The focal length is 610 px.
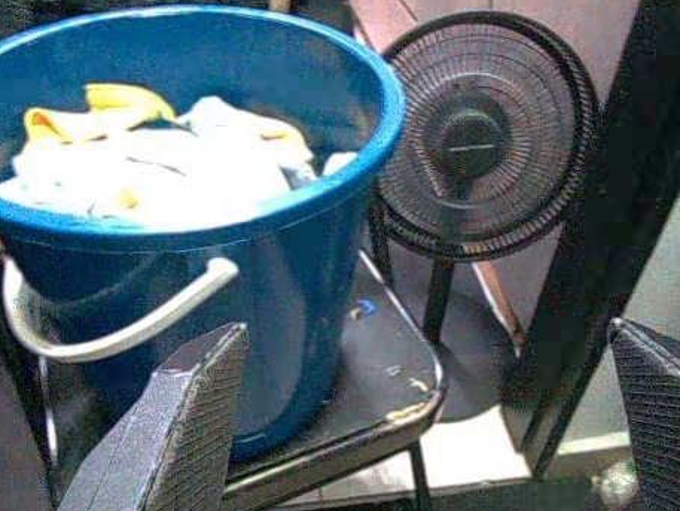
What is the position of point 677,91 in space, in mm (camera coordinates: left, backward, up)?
(-331, -582, 160)

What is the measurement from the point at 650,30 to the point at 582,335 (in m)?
0.371

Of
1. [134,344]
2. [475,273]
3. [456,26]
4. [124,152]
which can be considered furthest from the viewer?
[475,273]

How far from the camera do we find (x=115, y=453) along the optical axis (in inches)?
2.88

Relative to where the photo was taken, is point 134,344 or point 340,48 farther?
point 340,48

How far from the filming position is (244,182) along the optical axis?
51.7 centimetres

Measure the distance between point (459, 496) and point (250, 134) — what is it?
66.6 cm

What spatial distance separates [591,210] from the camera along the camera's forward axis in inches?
28.72

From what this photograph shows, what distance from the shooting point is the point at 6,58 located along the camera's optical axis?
0.465 meters

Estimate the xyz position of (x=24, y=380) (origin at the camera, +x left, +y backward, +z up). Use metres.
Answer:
(0.298, -0.568, -0.119)

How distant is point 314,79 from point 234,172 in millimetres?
111

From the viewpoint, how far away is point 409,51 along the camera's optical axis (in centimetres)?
77.8

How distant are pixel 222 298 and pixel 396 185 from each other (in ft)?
1.732

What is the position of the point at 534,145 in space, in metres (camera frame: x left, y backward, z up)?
(-0.266, -0.816, 0.150)

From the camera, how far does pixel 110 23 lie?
52.1cm

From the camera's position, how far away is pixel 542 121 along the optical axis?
2.629ft

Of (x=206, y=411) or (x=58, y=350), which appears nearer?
(x=206, y=411)

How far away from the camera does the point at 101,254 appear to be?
1.055 ft

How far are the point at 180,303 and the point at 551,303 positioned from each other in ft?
2.084

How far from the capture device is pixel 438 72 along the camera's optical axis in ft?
2.577

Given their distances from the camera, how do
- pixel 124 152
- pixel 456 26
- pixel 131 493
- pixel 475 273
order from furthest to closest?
pixel 475 273 → pixel 456 26 → pixel 124 152 → pixel 131 493

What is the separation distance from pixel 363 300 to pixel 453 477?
42.7 centimetres

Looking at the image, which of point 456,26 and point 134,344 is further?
point 456,26
